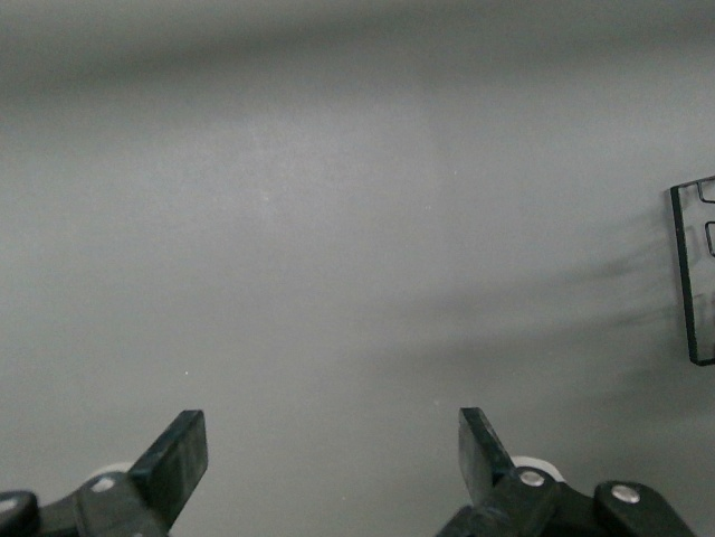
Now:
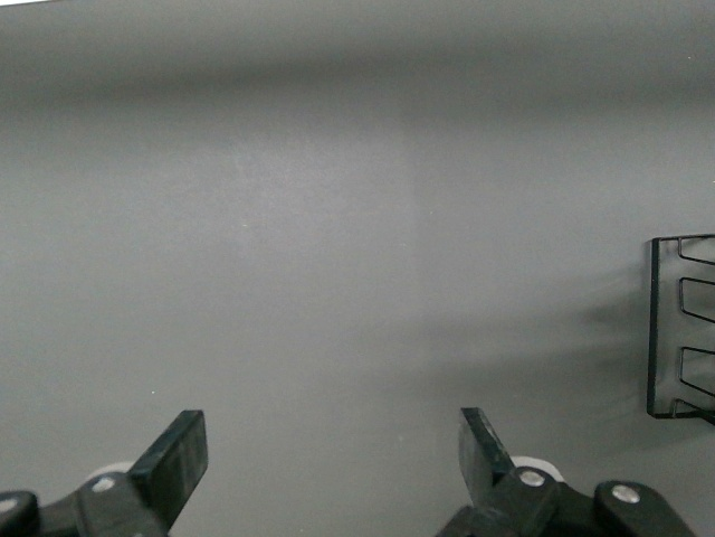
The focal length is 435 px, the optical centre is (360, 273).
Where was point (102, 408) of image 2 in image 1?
[136, 392]
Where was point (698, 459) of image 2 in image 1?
out of view
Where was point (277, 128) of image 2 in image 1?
[292, 95]
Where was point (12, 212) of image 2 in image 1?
[29, 201]
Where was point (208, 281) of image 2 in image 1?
[233, 258]
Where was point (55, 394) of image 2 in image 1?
[89, 381]
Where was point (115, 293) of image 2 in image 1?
[140, 277]
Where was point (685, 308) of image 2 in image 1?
out of view
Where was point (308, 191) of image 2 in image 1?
[329, 159]
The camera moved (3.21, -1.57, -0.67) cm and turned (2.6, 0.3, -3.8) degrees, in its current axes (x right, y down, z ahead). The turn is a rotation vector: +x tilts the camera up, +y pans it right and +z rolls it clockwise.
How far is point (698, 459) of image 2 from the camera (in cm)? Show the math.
In image 1: out of view, so can't triangulate
Estimated depth ≈ 55.3 cm
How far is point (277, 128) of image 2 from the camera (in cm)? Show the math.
In image 1: (292, 95)
Lens distortion: small
Corrected for the turn = (292, 95) rotated by (-2.6, -0.3, 3.8) degrees = (302, 113)
Shift in x = 302 − 277 = 25 px
Pixels from centre = 302 − 360 = -58 px
Depth = (focal length × move right − pixels from centre × move ahead) ÷ shift = (435 × 3.21 − (-58) × (-0.67)) ÷ 25 = (1396.35 − 38.86) ÷ 25 = 1357.49 ÷ 25 = 54.3 cm
